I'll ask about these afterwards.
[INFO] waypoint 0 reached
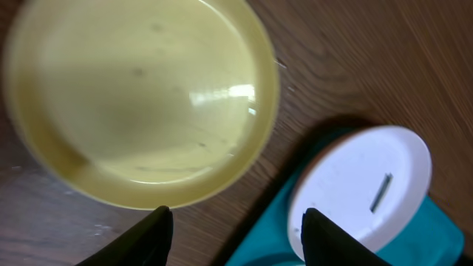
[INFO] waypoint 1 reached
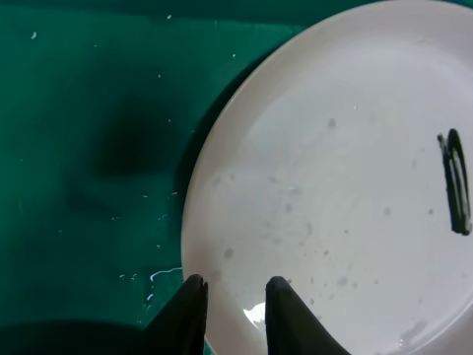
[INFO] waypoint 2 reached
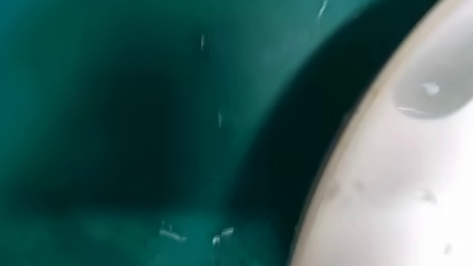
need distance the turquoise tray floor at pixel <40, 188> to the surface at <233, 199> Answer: 4.8 centimeters
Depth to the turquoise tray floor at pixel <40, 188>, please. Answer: 11.8 centimeters
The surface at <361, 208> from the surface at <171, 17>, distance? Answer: 6.5 centimeters
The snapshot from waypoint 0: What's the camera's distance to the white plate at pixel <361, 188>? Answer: 29.3 centimeters
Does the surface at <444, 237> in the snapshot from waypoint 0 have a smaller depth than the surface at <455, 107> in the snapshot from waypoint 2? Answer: No
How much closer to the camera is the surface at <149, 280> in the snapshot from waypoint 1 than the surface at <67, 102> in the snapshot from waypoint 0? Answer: 3.2 centimeters
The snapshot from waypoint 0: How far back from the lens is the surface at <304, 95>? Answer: 24.2 centimeters
